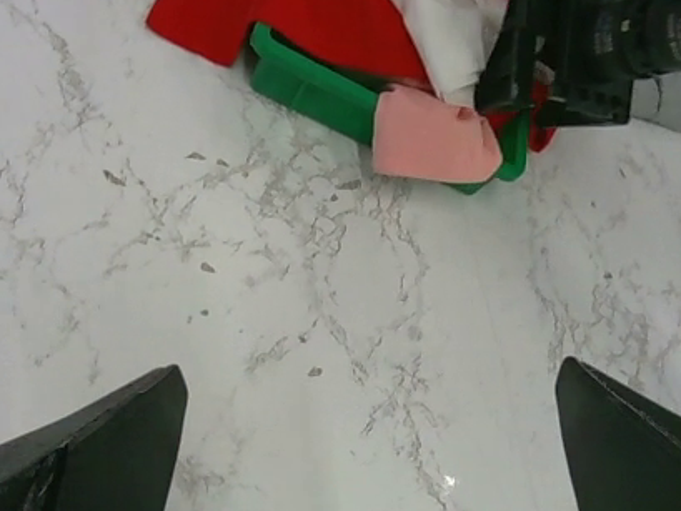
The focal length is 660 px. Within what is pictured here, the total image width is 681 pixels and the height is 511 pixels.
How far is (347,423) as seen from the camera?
44.9 centimetres

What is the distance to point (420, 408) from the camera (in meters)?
0.478

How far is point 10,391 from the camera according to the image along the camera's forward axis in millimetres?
374

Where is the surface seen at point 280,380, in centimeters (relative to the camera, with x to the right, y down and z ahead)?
(-4.1, 8.6, 44.4)

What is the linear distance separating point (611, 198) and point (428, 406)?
35.5 centimetres

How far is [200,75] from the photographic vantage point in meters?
0.534

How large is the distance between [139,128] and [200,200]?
69 millimetres

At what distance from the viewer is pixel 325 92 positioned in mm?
524

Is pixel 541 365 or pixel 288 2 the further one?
pixel 541 365

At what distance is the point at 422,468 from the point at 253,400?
132mm

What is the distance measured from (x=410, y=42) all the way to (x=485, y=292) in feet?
0.699

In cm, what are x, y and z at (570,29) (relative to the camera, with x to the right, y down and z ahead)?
(16.3, -16.0, 46.2)

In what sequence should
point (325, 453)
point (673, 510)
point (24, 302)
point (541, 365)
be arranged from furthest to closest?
point (541, 365), point (325, 453), point (24, 302), point (673, 510)

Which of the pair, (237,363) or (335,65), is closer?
(237,363)

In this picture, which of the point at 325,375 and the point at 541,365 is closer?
the point at 325,375

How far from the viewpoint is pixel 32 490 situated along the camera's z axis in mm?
83

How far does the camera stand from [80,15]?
512 mm

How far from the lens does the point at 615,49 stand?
0.444m

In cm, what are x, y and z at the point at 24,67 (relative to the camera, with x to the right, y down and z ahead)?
(-22.0, -13.0, 47.2)

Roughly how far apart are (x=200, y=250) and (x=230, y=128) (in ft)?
0.368

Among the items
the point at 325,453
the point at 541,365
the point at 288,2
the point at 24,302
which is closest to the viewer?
the point at 24,302

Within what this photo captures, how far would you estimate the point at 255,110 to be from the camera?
54.1 cm

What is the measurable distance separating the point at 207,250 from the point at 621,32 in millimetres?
319
